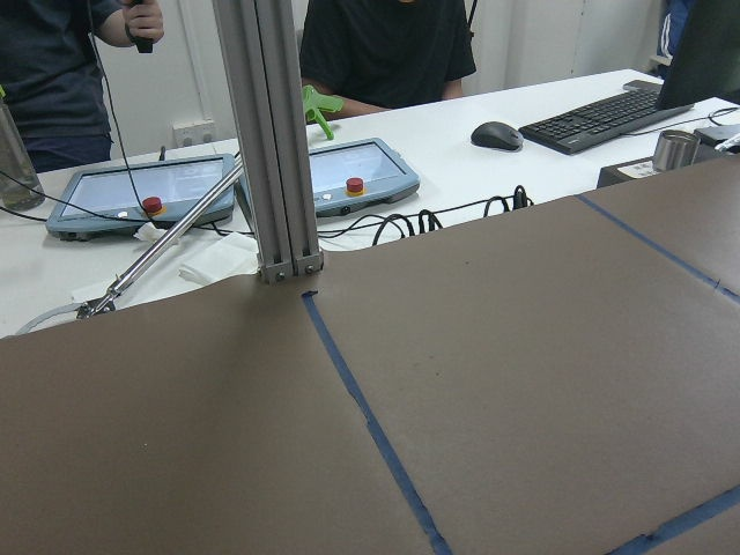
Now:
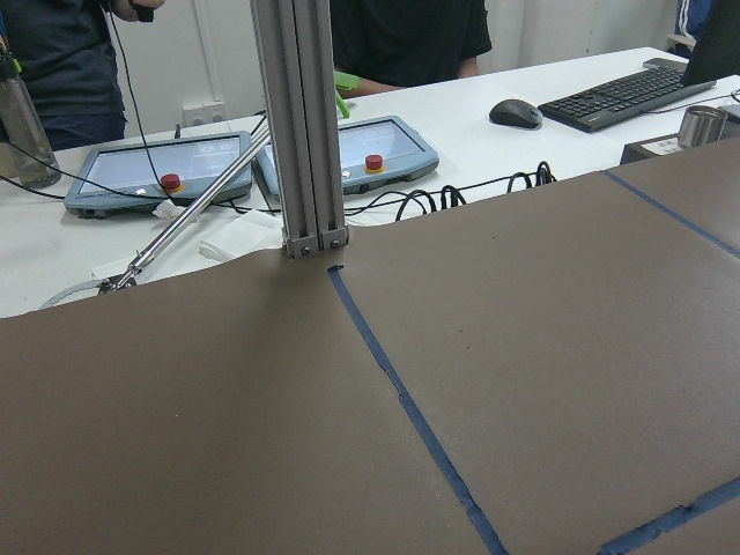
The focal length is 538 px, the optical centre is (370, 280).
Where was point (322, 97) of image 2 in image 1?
[292, 127]
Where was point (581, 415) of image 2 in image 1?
[546, 443]
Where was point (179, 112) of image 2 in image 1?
[169, 131]
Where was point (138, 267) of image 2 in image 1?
[117, 291]
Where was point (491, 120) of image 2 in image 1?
[473, 142]
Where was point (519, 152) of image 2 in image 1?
[500, 174]
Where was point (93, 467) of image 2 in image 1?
[58, 499]
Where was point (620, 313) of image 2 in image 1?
[589, 339]
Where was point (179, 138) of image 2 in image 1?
[164, 160]
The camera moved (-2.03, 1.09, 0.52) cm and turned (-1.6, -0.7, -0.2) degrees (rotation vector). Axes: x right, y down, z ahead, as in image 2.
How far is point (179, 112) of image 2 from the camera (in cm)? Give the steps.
In image 1: (169, 131)
Lens distortion: small
Corrected for the turn = (169, 131) rotated by (1.6, 0.7, 0.2) degrees = (175, 115)
Disparity in x = 175 - 179 = -4 px, too small to triangulate
Estimated depth ≈ 224.9 cm
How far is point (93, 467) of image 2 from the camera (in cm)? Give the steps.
In image 1: (58, 499)
Lens distortion: small
Corrected for the turn = (58, 499) rotated by (1.6, 0.7, 0.2) degrees = (69, 479)
Disparity in x = 69 - 93 = -24 px
Pixels from centre = 69 - 370 = -301 px
Depth = (focal length * move right - pixels from centre * move ahead) / disparity = (538 * (-2.03) - (-301) * 0.52) / (-24) = (-1092.14 - (-156.52)) / (-24) = -935.62 / (-24) = 39.0 cm
